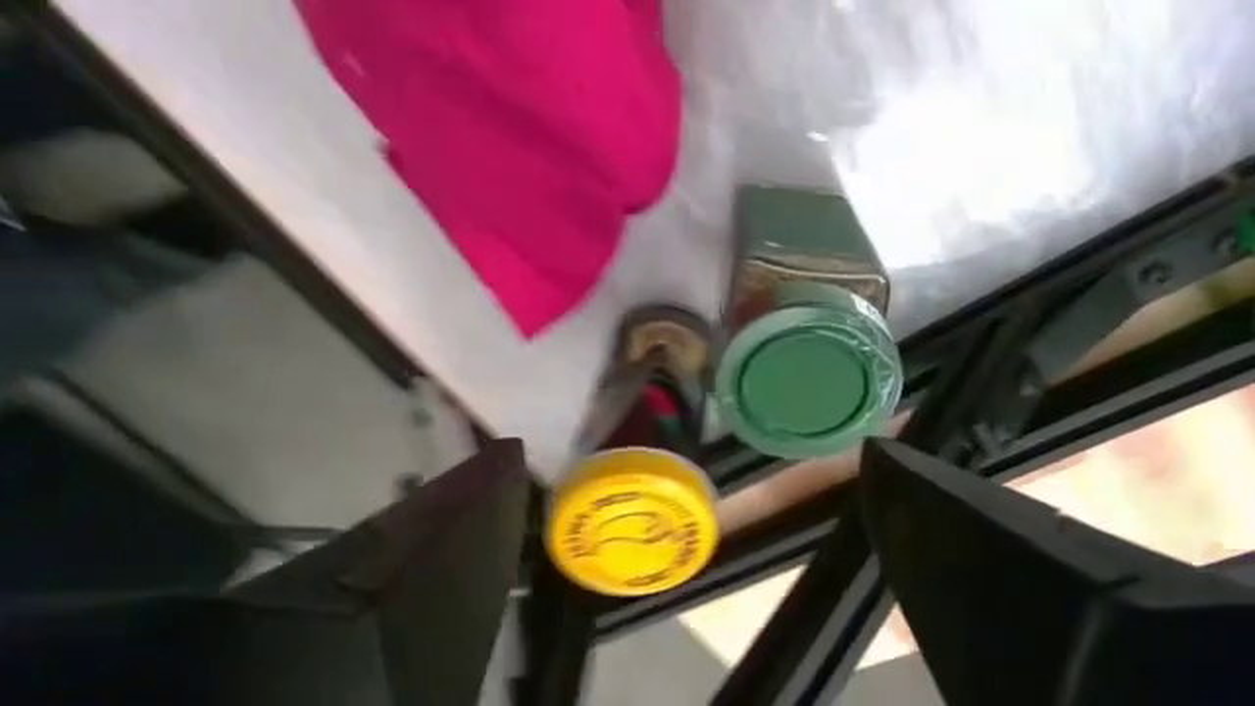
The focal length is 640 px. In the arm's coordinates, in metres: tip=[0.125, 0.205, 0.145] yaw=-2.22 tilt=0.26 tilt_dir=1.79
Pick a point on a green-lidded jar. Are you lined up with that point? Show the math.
Green-lidded jar: at (806, 373)
Going straight down, the gripper lands at: (730, 213)
Offset right in the image ≈ 0.023 m
Offset up in the image ≈ -0.010 m
Image right, in the arm's axes = (cos(yaw), sin(yaw)) = (cos(-2.22), sin(-2.22)) = (-0.605, -0.797)
Image up, in the arm's axes = (-sin(yaw), cos(yaw)) = (0.797, -0.605)
Move = offset right · image right + offset up · image up = 0.023 · (-0.605, -0.797) + (-0.010) · (0.797, -0.605) = (-0.022, -0.012) m
Target = tip + move = (0.125, 0.205) + (-0.022, -0.012) = (0.103, 0.193) m
Distance to move = √((-0.022)² + (-0.012)²) = 0.025 m
Lined up (within 0.02 m)? 0.025 ≥ 0.02, so no
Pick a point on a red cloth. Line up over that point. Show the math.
Red cloth: at (530, 138)
Going straight down, the gripper lands at: (730, 213)
Offset right in the image ≈ -0.057 m
Offset up in the image ≈ 0.031 m
Image right, in the arm's axes = (cos(yaw), sin(yaw)) = (cos(-2.22), sin(-2.22)) = (-0.605, -0.797)
Image up, in the arm's axes = (-sin(yaw), cos(yaw)) = (0.797, -0.605)
Move = offset right · image right + offset up · image up = -0.057 · (-0.605, -0.797) + 0.031 · (0.797, -0.605) = (0.059, 0.027) m
Target = tip + move = (0.125, 0.205) + (0.059, 0.027) = (0.184, 0.232) m
Distance to move = √(0.059² + 0.027²) = 0.065 m
Lined up already (within 0.02 m)? 0.065 ≥ 0.02, so no
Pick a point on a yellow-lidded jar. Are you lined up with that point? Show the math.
Yellow-lidded jar: at (630, 520)
Going straight down, the gripper lands at: (730, 213)
Offset right in the image ≈ -0.019 m
Offset up in the image ≈ -0.062 m
Image right, in the arm's axes = (cos(yaw), sin(yaw)) = (cos(-2.22), sin(-2.22)) = (-0.605, -0.797)
Image up, in the arm's axes = (-sin(yaw), cos(yaw)) = (0.797, -0.605)
Move = offset right · image right + offset up · image up = -0.019 · (-0.605, -0.797) + (-0.062) · (0.797, -0.605) = (-0.038, 0.053) m
Target = tip + move = (0.125, 0.205) + (-0.038, 0.053) = (0.087, 0.258) m
Distance to move = √((-0.038)² + 0.053²) = 0.065 m
Lined up (within 0.02 m)? 0.065 ≥ 0.02, so no
